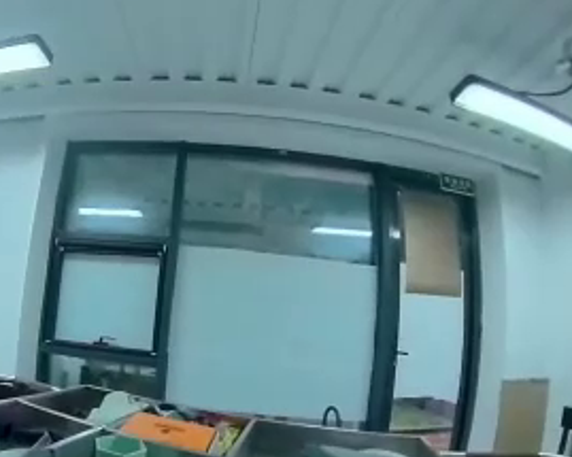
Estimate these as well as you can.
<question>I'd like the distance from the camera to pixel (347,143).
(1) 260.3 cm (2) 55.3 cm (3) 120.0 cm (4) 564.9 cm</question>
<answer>(1)</answer>
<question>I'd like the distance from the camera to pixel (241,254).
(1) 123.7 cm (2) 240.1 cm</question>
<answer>(2)</answer>
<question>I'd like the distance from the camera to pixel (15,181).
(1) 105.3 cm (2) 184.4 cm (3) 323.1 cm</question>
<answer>(2)</answer>
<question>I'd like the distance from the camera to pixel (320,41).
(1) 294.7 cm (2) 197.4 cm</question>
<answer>(2)</answer>
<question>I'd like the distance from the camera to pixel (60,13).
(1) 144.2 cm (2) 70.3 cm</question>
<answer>(1)</answer>
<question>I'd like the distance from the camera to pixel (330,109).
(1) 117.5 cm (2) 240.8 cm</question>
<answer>(2)</answer>
